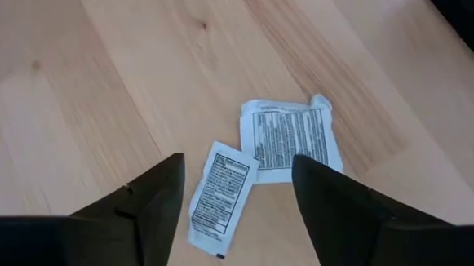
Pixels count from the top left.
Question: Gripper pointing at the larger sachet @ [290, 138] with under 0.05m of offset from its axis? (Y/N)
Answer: Y

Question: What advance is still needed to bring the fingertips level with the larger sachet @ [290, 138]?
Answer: 0.04m

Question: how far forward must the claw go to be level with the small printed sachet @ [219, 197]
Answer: 0.03m

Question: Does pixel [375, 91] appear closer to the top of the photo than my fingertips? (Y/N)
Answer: Y

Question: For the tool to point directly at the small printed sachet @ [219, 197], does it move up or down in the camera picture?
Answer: Down

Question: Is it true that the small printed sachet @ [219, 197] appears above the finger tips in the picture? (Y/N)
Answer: N

